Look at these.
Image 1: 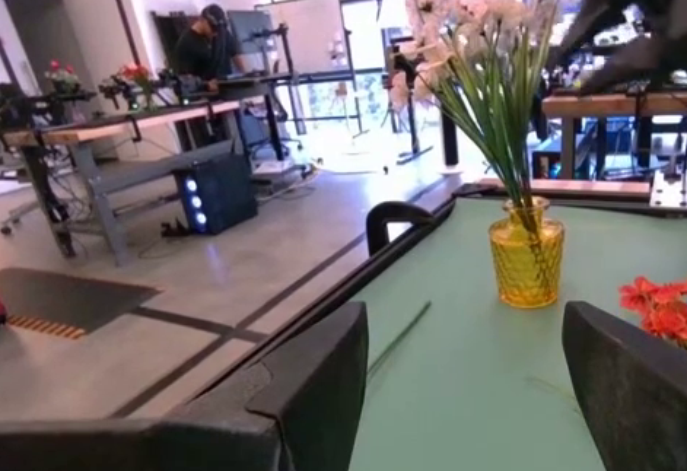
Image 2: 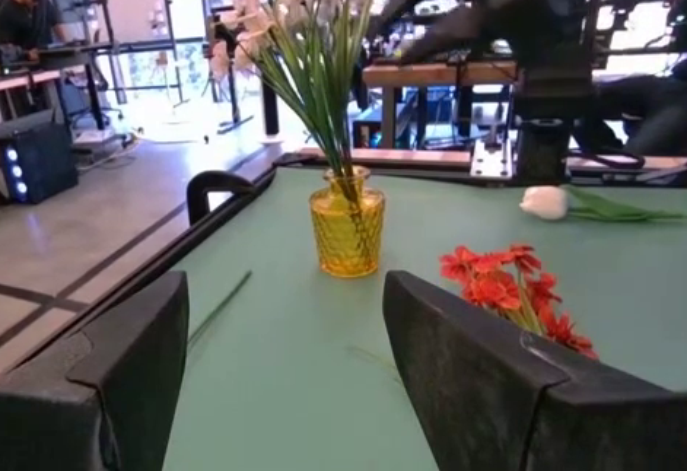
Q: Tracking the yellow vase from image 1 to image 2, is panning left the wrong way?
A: no
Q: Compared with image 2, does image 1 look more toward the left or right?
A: left
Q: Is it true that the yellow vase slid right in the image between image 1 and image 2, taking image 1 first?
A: no
